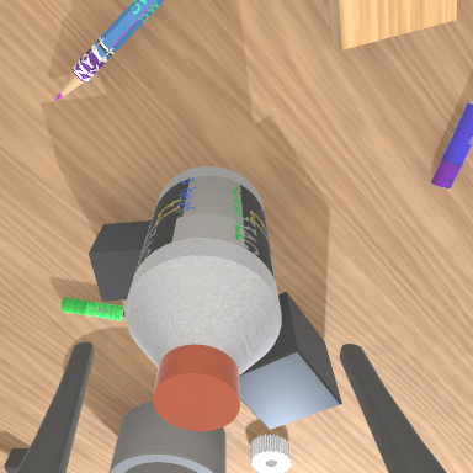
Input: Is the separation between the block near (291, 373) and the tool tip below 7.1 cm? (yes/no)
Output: No
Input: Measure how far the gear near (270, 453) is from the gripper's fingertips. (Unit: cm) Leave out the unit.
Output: 29.0
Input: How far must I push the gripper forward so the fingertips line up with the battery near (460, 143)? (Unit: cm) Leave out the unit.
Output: 12.9
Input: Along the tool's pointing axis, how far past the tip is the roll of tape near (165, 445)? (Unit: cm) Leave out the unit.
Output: 11.8
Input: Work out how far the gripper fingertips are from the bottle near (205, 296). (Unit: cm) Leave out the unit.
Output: 4.4
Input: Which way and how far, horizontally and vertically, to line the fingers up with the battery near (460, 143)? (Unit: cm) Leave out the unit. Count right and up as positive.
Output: [+13.3, +1.9]
